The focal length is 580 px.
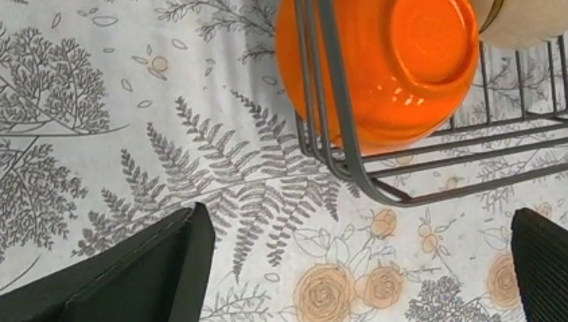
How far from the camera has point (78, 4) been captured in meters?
0.285

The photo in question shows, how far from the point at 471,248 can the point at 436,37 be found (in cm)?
17.4

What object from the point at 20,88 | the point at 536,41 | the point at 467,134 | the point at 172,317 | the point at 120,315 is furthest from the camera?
the point at 467,134

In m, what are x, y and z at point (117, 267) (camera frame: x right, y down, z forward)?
(-0.028, 0.018, 0.105)

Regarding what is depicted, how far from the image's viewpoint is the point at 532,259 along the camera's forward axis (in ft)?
0.402

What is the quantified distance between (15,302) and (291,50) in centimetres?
20.6

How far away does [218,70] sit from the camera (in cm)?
31.2

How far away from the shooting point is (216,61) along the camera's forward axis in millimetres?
312

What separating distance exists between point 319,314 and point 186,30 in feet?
0.578

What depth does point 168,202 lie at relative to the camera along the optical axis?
30.6cm

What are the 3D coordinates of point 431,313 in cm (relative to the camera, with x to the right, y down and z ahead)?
(9.7, 10.0, 37.4)

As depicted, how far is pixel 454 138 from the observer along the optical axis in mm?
376

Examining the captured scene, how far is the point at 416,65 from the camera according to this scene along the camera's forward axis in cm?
26.7

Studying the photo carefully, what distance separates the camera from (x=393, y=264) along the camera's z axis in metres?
0.361

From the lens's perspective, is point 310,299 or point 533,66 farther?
point 533,66

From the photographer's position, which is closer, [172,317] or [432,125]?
[172,317]

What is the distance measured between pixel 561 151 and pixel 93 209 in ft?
1.071

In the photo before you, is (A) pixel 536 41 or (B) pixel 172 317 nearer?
(B) pixel 172 317

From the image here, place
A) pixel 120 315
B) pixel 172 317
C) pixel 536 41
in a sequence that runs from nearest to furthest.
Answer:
pixel 120 315
pixel 172 317
pixel 536 41

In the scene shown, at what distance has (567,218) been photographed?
0.421 m

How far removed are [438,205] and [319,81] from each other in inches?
6.43

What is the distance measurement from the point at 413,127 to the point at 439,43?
0.139 feet

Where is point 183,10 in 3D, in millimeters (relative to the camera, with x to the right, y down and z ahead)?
(-50, -77, 304)
